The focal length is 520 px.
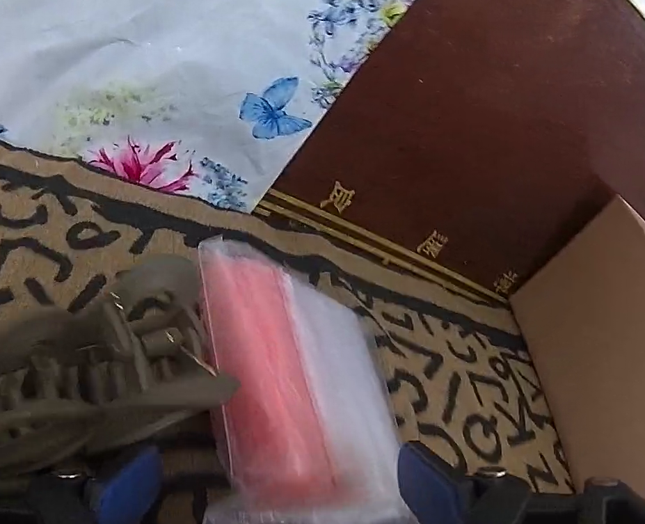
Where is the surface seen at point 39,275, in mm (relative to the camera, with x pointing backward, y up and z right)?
(-172, -3, -104)

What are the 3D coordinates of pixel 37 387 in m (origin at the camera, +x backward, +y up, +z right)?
(-0.121, -0.032, -0.076)

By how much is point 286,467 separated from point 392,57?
0.207m

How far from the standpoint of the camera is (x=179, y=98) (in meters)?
0.243

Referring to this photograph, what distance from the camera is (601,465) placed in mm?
252

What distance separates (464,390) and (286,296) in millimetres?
134

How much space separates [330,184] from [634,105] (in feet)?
0.698

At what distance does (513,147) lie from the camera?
29.7 centimetres

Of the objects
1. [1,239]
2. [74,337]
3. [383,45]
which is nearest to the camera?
[74,337]

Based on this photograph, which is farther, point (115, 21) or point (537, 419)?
point (537, 419)

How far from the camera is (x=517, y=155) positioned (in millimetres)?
300

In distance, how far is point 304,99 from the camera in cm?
25.4

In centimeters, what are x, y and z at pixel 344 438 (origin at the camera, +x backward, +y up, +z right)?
(-15.9, -5.6, 0.8)

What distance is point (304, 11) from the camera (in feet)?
0.740

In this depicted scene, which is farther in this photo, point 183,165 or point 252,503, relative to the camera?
point 183,165

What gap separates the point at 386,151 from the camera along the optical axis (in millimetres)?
286

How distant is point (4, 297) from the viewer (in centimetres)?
15.5

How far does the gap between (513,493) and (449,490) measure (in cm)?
1.8

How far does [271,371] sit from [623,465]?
220 mm

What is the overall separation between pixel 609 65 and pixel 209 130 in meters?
0.242

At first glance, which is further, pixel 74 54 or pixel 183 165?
pixel 183 165

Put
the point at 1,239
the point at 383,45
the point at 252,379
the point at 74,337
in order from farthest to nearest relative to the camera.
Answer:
the point at 383,45 → the point at 1,239 → the point at 252,379 → the point at 74,337

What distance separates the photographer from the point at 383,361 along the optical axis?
247 mm
